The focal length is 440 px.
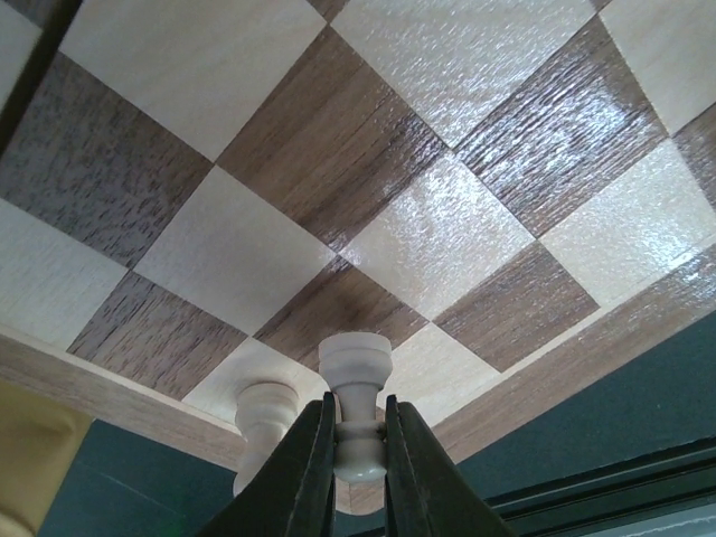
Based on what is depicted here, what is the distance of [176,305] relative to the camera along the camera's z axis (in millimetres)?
96

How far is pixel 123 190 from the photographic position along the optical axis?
80 millimetres

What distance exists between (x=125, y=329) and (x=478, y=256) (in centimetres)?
8.1

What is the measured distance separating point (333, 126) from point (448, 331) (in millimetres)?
57

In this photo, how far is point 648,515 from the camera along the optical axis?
229 mm

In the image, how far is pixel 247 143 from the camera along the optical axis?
0.252ft

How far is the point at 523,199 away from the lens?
88 mm

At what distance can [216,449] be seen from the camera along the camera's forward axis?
12.8 cm

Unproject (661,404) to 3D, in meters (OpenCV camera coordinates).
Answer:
(0.122, 0.054, 0.175)

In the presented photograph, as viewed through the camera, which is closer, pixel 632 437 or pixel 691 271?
pixel 691 271

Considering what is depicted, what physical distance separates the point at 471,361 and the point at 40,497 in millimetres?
119

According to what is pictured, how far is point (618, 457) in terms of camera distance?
19.6cm

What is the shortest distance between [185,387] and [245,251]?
46 millimetres

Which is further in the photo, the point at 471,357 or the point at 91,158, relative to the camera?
the point at 471,357

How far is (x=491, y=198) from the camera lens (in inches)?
3.44

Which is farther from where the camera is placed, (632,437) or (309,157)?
(632,437)

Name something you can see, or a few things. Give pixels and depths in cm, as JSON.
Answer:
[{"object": "board", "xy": [336, 168], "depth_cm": 8.1}]

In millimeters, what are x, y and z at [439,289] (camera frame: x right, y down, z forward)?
(18, 4, 100)
